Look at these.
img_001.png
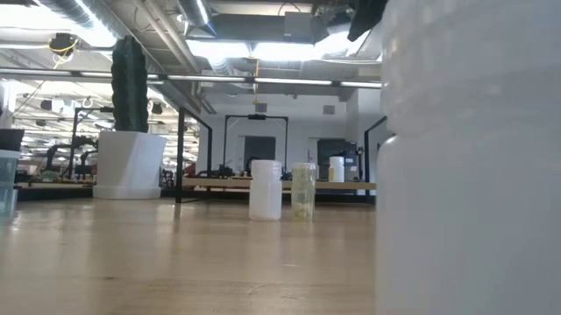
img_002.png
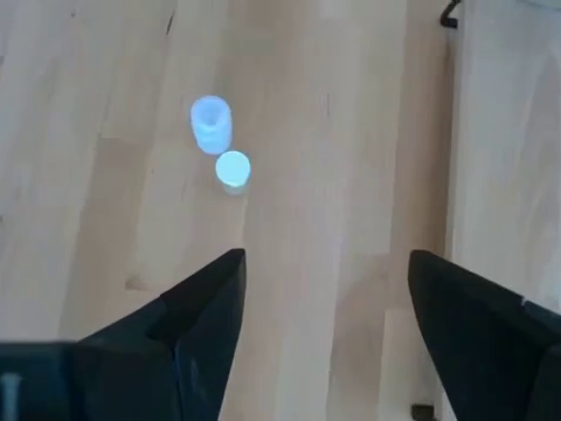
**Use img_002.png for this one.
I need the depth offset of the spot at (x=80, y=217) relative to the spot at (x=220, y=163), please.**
4.5 cm

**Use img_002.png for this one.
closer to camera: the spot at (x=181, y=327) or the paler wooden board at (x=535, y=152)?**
the spot at (x=181, y=327)

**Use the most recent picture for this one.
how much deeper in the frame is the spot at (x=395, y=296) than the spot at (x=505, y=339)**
29.0 cm

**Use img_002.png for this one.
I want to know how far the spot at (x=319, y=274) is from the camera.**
35.1 cm

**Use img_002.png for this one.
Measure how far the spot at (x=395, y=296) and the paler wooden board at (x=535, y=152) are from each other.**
18.9 cm

